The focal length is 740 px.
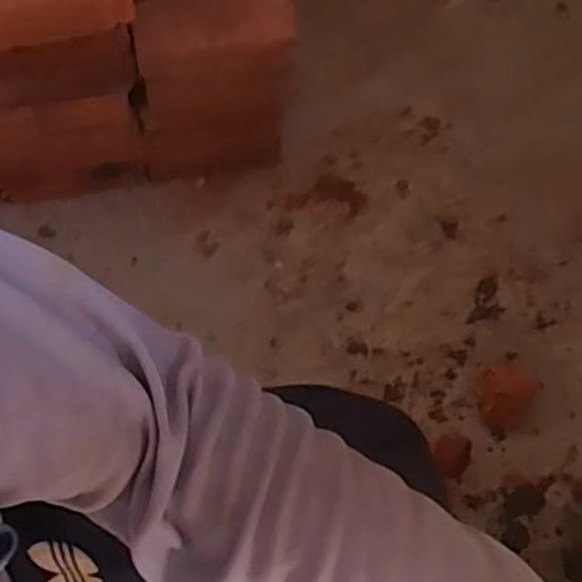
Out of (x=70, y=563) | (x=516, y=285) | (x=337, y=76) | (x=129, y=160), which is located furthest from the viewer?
(x=337, y=76)

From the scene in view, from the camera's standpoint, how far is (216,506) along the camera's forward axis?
0.324 metres

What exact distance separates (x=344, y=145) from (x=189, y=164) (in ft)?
0.680

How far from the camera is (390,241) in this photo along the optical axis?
0.889 metres

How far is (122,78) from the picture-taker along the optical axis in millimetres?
698

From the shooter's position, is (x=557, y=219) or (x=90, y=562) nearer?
(x=90, y=562)

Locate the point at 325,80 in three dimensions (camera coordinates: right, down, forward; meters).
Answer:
(0.045, -0.277, 0.984)

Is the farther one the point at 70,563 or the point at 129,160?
the point at 129,160

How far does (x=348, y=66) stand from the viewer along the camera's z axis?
1.007 metres

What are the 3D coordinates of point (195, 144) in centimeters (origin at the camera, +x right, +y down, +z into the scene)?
(-10.6, -16.2, 82.2)

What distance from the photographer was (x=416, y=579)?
289mm

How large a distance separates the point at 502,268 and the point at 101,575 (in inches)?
24.42

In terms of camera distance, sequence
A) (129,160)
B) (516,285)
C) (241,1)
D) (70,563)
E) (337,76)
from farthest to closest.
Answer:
(337,76) → (516,285) → (129,160) → (241,1) → (70,563)

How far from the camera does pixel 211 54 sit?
694mm

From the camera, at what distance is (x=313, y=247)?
878 millimetres

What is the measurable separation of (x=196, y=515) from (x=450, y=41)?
0.892m

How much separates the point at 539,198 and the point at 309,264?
320 mm

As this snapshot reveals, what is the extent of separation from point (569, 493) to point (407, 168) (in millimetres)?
425

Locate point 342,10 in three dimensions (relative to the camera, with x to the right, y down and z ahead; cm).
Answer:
(7.1, -38.3, 101.8)

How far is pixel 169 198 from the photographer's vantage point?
863 mm

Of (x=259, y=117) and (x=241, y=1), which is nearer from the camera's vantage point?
(x=241, y=1)

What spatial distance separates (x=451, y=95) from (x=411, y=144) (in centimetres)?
11.7

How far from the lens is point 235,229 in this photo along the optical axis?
0.869 metres
